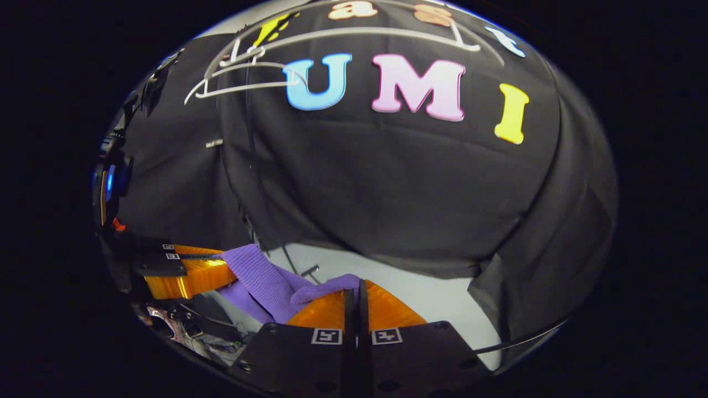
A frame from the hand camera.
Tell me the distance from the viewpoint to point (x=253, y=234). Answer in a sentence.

Point (x=253, y=234) sits about 125.8 centimeters away.

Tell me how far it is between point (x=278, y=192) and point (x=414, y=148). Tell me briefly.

71.6 centimeters

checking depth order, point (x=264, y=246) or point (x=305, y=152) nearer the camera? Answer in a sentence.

Point (x=305, y=152) is closer to the camera.

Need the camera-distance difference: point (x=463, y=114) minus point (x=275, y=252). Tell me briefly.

Something like -80.3 centimeters.

